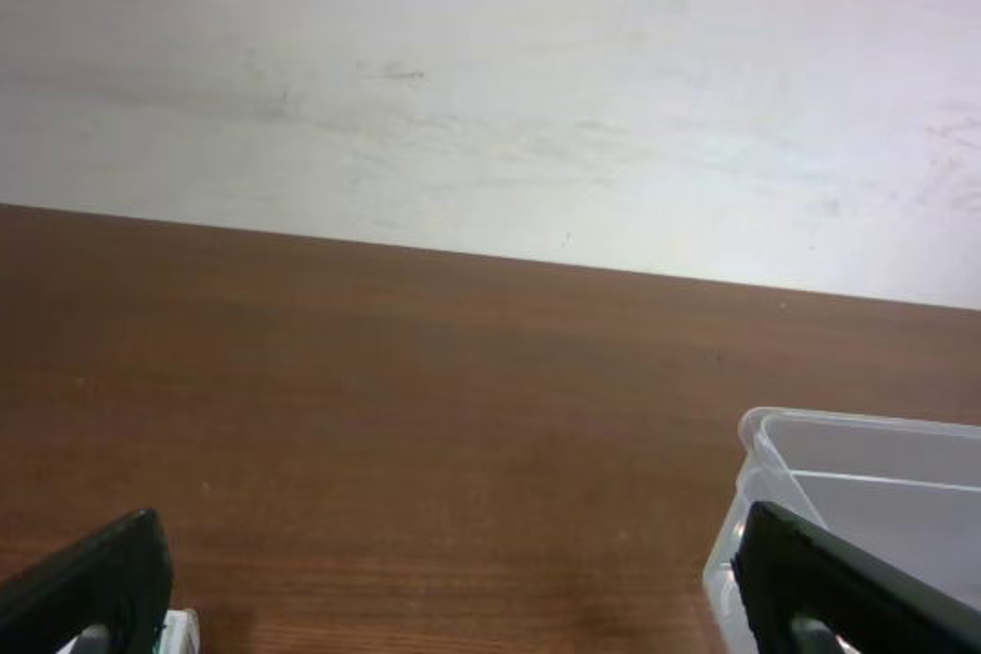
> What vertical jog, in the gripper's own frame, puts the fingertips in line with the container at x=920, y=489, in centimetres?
down 12.8
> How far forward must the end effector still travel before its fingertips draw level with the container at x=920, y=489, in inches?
6.1
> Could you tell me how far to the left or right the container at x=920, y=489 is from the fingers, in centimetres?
right 22.9
